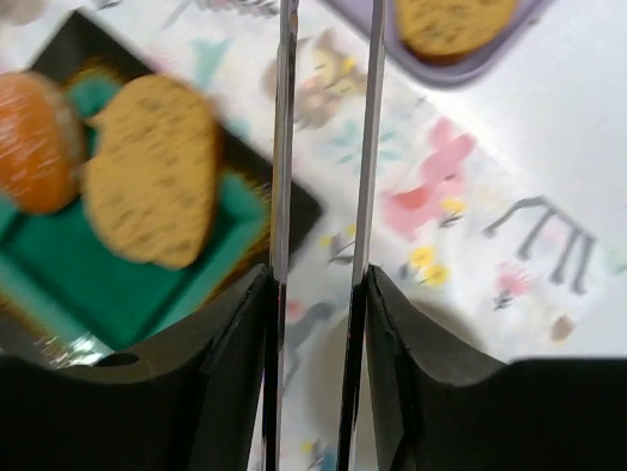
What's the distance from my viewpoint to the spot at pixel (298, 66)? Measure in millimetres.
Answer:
300 millimetres.
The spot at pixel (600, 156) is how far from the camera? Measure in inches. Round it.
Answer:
11 inches.
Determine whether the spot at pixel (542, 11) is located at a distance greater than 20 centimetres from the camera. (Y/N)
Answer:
Y.
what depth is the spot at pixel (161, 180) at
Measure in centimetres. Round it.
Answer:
27 centimetres.
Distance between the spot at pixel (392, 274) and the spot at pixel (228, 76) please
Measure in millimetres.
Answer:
167 millimetres.
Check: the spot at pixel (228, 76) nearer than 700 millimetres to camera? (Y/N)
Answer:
Y.
